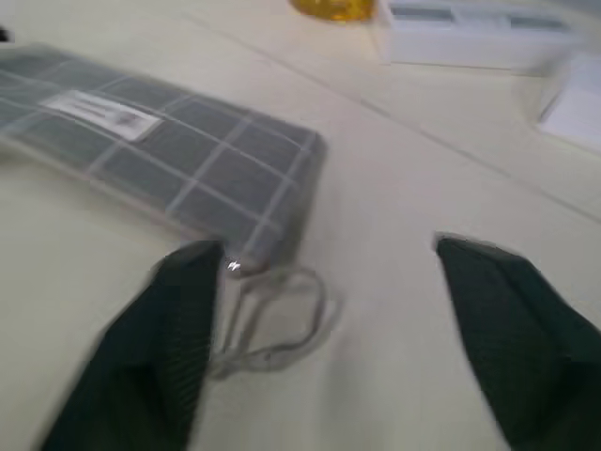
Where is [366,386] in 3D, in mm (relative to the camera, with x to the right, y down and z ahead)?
(29, 66, 150)

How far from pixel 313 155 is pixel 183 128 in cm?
8.1

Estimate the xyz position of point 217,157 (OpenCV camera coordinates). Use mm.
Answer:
(-42, -36, 199)

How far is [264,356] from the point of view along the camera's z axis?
155mm

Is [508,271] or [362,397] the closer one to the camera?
[508,271]

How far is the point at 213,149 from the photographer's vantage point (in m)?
0.202

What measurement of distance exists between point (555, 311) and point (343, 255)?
0.131m

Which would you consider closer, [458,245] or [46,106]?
[458,245]

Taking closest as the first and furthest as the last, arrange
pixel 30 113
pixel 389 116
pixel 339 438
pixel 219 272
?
1. pixel 219 272
2. pixel 339 438
3. pixel 30 113
4. pixel 389 116

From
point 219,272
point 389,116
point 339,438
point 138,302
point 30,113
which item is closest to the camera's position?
point 138,302

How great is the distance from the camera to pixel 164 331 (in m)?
0.063

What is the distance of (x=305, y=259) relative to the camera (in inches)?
7.44

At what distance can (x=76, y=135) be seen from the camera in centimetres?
18.6

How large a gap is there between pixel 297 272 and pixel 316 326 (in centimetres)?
2.9

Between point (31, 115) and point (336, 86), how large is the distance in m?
0.223

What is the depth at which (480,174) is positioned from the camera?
0.258m

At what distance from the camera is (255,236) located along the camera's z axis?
0.578 feet

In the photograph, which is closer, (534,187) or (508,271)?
(508,271)

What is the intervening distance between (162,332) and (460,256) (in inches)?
2.71

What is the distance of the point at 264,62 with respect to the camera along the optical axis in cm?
33.5

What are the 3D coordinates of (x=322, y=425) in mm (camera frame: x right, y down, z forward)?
(10, 75, 139)

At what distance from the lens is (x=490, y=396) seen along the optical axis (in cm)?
7.5

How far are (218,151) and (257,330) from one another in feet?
0.322
